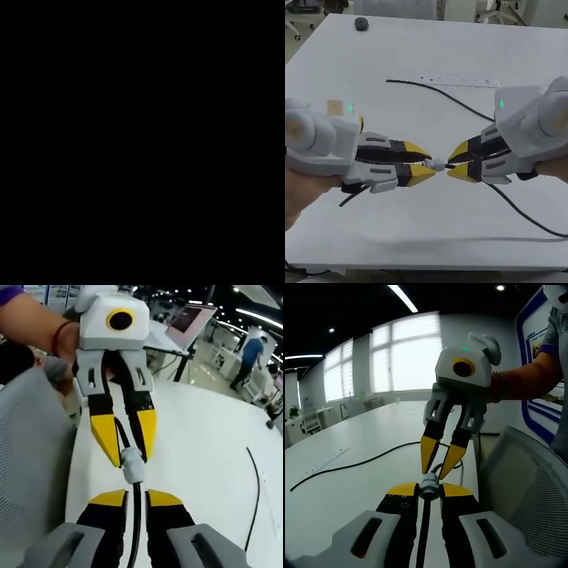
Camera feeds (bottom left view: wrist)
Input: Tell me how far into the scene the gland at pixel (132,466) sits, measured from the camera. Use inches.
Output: 4.8 in.
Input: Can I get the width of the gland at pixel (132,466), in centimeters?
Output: 2.0 cm.
